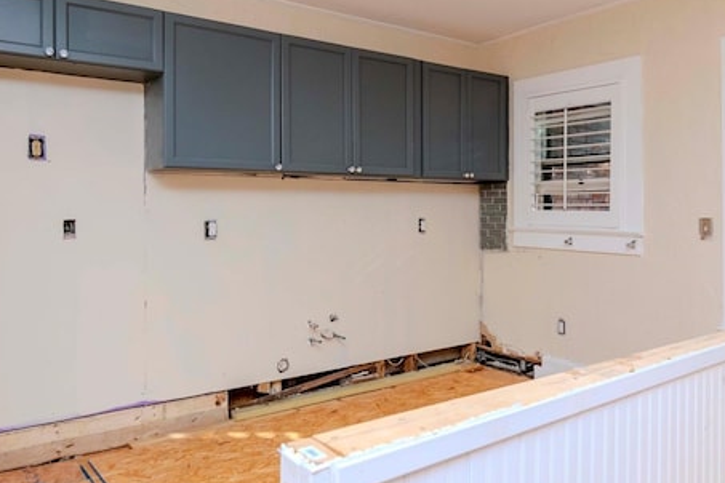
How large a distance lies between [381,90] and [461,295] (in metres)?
1.81

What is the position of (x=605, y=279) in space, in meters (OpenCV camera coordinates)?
(1.66, 0.26, 3.98)

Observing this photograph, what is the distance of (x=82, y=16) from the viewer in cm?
301

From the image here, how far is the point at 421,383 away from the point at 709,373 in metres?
3.00

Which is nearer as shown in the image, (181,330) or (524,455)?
(524,455)

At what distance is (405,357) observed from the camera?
4.63 metres

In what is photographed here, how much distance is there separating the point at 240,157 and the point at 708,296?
284 centimetres

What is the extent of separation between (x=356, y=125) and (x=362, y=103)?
0.53ft

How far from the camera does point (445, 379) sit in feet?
14.8

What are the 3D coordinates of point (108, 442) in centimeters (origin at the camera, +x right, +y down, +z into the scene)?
(-139, 110, 339)

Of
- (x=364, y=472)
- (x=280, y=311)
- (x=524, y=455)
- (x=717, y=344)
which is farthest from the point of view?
(x=280, y=311)

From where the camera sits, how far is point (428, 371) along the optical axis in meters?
4.63

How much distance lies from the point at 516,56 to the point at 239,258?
263 centimetres

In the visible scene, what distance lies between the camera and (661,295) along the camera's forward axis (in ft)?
12.0

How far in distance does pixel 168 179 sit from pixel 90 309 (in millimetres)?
830

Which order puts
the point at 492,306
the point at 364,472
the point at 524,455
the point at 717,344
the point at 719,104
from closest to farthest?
1. the point at 364,472
2. the point at 524,455
3. the point at 717,344
4. the point at 719,104
5. the point at 492,306

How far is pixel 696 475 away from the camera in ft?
4.87

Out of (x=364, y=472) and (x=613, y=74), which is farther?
(x=613, y=74)

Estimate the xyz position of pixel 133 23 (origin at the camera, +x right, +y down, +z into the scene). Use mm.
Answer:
(-1141, -1095, 3136)

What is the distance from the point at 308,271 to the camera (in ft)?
13.4

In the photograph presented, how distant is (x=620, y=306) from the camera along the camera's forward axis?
3.89 m

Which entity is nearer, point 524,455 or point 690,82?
point 524,455

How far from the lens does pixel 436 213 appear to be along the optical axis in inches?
185
